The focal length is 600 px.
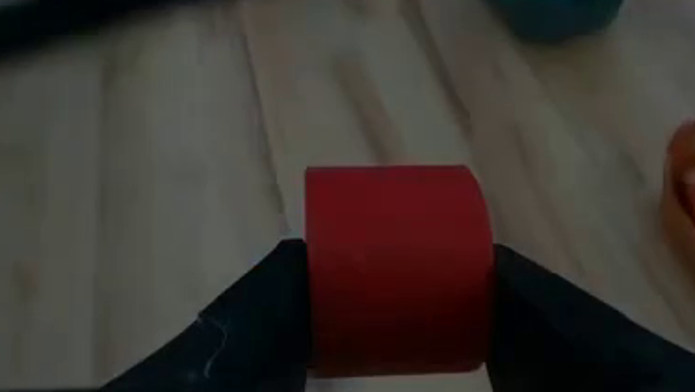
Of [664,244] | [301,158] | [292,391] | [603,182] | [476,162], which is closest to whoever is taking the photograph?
[292,391]

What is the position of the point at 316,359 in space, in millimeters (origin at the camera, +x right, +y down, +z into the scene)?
(-5, 26, 97)

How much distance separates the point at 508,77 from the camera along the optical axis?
0.460 m

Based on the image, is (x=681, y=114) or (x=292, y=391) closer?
(x=292, y=391)

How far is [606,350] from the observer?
0.069 m

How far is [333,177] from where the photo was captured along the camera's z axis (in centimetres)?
10.3

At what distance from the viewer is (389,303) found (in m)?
0.092

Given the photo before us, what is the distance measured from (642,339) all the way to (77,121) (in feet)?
1.712

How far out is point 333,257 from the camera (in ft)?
0.304

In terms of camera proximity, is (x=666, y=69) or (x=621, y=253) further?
(x=666, y=69)

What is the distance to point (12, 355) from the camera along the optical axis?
395 millimetres

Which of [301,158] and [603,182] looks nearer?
[603,182]

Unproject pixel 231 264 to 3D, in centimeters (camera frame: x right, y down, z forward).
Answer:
(-7.7, 4.5, 40.7)

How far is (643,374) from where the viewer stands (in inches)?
2.48

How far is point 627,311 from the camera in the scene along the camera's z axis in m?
0.345

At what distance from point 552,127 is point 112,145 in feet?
1.121

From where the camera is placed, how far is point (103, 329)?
0.394m

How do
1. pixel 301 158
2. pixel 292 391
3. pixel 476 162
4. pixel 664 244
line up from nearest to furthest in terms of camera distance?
pixel 292 391 → pixel 664 244 → pixel 476 162 → pixel 301 158

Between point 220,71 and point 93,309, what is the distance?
8.79 inches

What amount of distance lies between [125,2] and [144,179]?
21.5 cm

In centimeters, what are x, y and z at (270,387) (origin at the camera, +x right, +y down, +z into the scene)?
(-0.9, 2.2, 7.2)

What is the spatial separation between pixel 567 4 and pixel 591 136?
0.102 m

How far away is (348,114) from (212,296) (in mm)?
170
